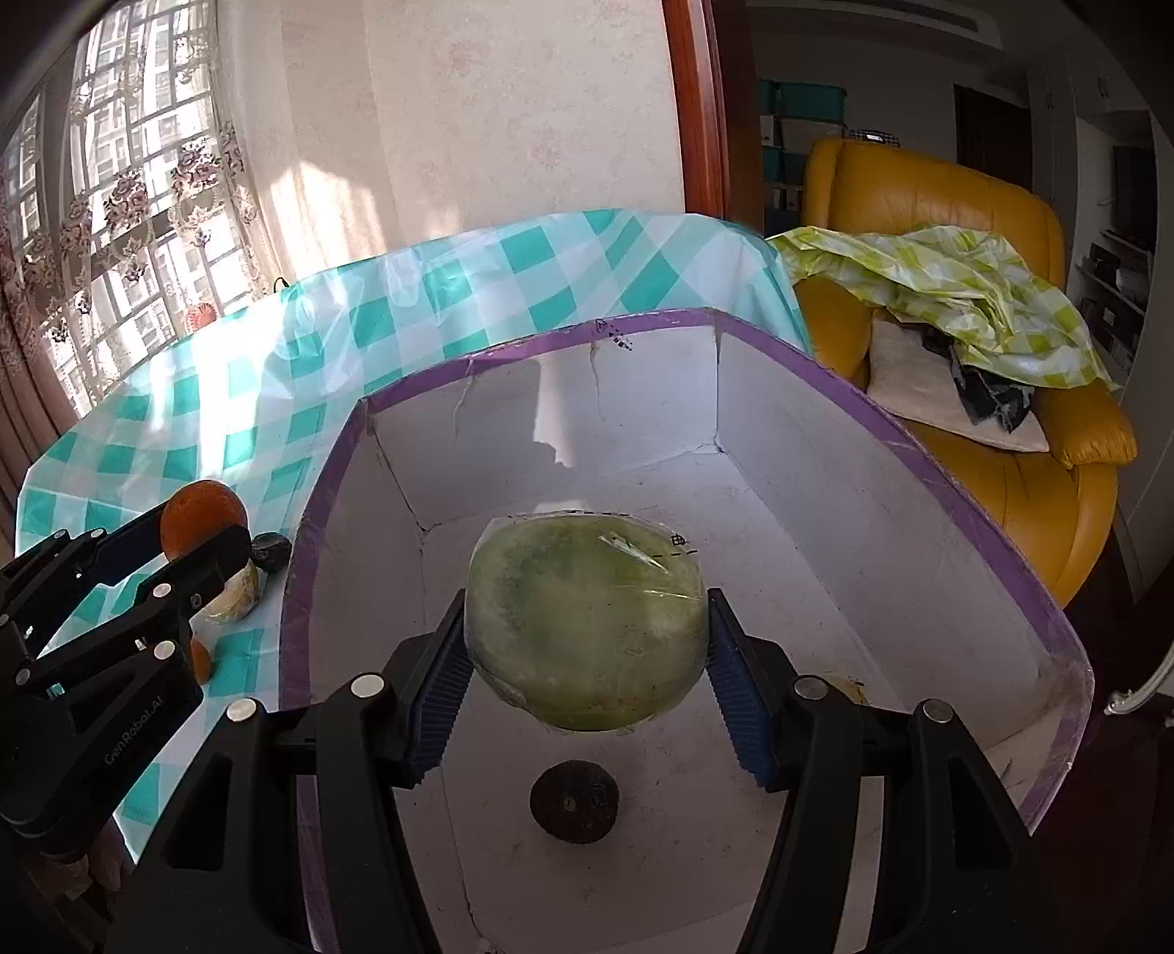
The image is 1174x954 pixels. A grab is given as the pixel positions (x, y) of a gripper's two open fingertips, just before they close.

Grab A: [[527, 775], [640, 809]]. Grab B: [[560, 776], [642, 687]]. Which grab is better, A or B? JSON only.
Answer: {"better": "A", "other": "finger_hits_object"}

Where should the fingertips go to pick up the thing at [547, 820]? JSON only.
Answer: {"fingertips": [[535, 849], [620, 756]]}

